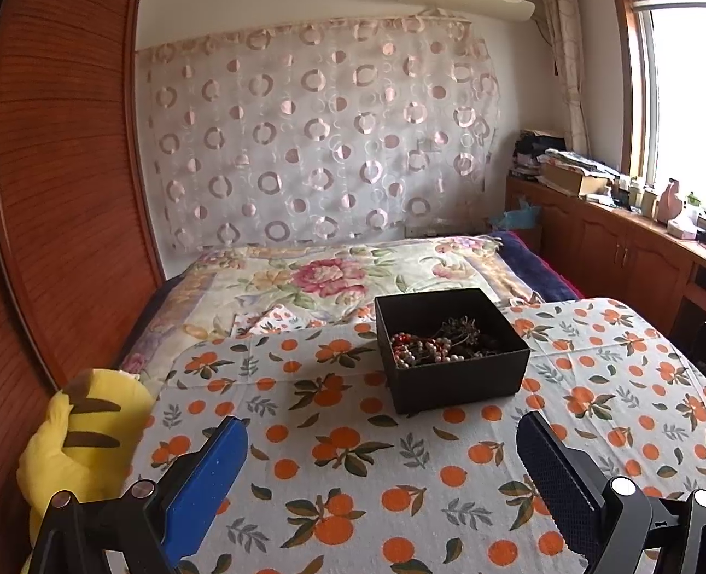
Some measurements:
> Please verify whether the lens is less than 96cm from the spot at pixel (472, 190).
no
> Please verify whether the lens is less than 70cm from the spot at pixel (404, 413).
yes
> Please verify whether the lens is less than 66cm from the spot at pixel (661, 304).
no
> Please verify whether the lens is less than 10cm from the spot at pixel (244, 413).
no
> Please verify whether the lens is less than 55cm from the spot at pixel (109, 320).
no
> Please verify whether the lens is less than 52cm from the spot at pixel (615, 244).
no
